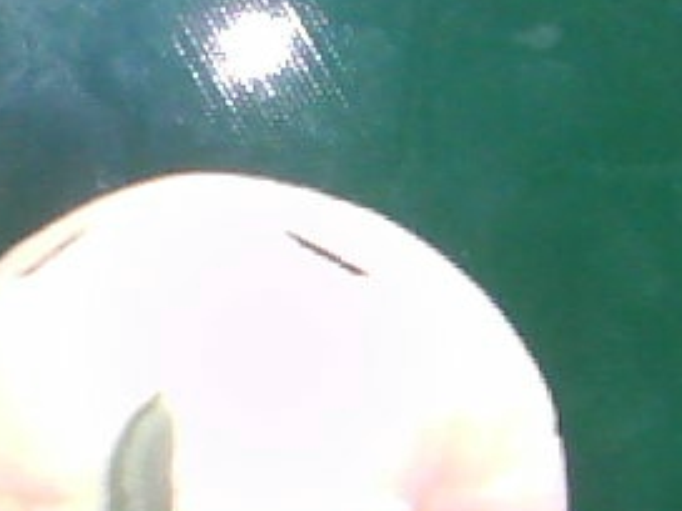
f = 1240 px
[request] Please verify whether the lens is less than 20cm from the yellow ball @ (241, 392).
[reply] Yes.
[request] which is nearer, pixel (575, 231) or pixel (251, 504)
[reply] pixel (251, 504)
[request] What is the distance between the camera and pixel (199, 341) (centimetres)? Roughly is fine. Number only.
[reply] 11
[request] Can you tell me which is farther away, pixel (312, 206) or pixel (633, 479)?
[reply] pixel (633, 479)
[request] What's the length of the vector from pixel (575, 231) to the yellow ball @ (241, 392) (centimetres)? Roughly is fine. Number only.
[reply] 12
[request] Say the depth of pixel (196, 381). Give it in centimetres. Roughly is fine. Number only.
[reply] 10
